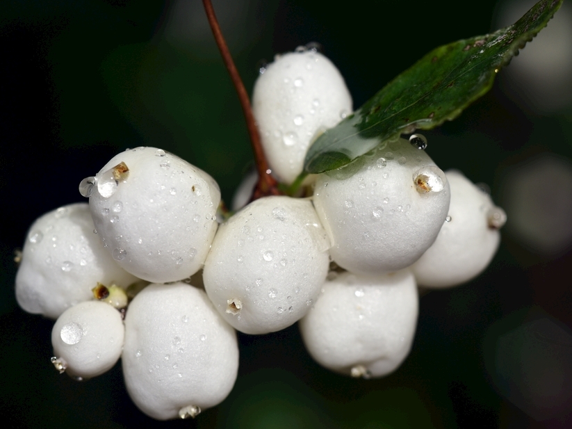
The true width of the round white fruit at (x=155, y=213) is 1.2 centimetres.
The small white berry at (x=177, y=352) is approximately 1.0 centimetres in width.
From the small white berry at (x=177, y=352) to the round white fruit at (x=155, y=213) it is 1.2 centimetres.
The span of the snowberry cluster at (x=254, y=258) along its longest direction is 4.2 centimetres.
